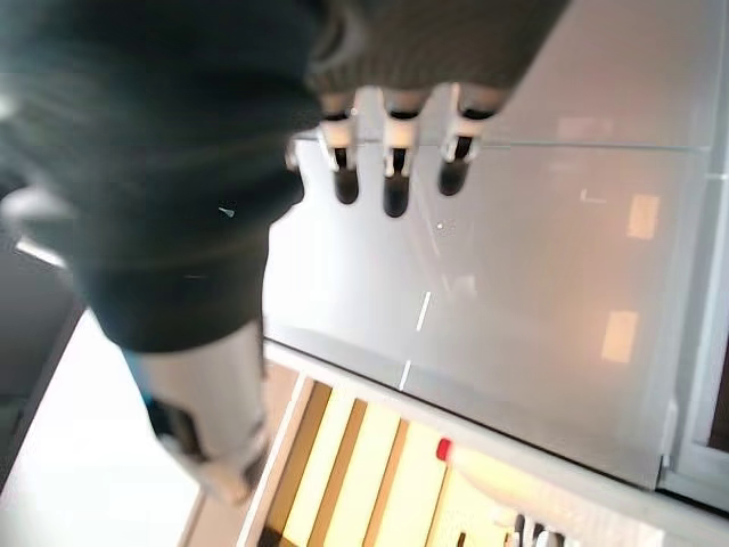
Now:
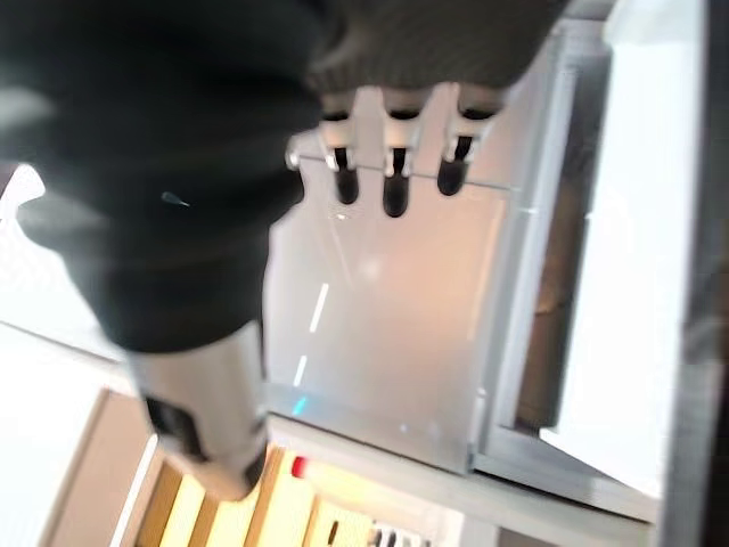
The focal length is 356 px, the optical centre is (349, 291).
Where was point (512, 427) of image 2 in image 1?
[707, 444]
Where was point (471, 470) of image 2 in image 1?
[656, 488]
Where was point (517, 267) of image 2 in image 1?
[711, 243]
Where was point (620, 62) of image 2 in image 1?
out of view
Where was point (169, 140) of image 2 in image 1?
on the gripper
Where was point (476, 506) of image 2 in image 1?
[672, 527]
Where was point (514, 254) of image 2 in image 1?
[705, 228]
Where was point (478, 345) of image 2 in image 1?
[663, 337]
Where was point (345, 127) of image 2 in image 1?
on the gripper
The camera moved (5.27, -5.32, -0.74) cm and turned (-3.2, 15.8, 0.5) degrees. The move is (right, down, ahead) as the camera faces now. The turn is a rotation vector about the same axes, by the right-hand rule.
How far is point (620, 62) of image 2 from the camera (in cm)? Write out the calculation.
In image 1: out of view, so can't triangulate
Depth ≈ 54.1 cm
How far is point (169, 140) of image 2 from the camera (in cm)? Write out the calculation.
In image 1: it moves with the camera, so can't triangulate
Depth ≈ 4.9 cm
